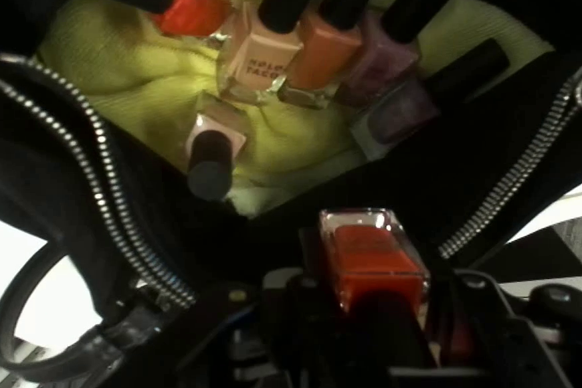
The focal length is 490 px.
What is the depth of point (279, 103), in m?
0.243
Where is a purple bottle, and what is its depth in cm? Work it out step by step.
Position in the image: (411, 110)
Edge pixels: (356, 140), (500, 48)
Span in pixels = √((500 - 356)² + (140 - 48)²) = 171 px
True span ≈ 7.9 cm
Depth = focal length × true span / span in pixels = 490 × 7.9 / 171 = 22.6 cm
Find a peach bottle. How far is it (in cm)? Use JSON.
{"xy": [267, 41], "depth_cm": 21.0}
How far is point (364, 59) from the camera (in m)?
0.227
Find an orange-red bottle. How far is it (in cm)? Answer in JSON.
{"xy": [195, 5], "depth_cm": 20.7}
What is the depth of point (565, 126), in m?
0.176
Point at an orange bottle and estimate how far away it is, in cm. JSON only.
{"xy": [327, 45], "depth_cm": 21.9}
